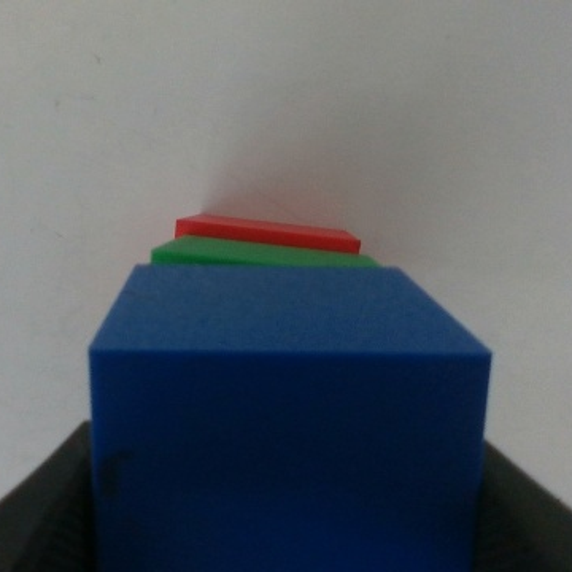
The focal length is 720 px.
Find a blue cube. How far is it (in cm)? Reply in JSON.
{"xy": [285, 415], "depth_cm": 8.5}
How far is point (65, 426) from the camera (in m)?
0.24
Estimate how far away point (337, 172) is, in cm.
23.4
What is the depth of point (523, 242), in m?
0.23
